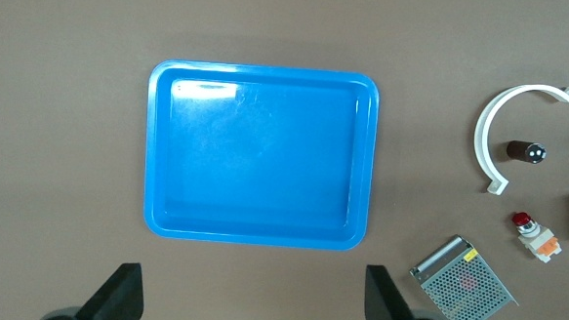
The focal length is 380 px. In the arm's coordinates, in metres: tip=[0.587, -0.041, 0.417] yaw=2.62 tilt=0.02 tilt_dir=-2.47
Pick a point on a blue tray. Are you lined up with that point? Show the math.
Blue tray: at (260, 152)
Going straight down, the gripper lands at: (268, 165)
Error right in the image ≈ -0.013 m
Error up in the image ≈ 0.019 m
Image right, in the arm's axes = (cos(yaw), sin(yaw)) = (cos(2.62), sin(2.62)) = (-0.867, 0.498)
Image up, in the arm's axes = (-sin(yaw), cos(yaw)) = (-0.498, -0.867)
Move = error right × image right + error up × image up = -0.013 × (-0.867, 0.498) + 0.019 × (-0.498, -0.867) = (0.002, -0.023) m
New position = tip + move = (0.587, -0.041) + (0.002, -0.023) = (0.589, -0.064) m
Length of the move = √(0.002² + (-0.023)²) = 0.023 m
Lined up (within 0.02 m)? 0.023 ≥ 0.02, so no
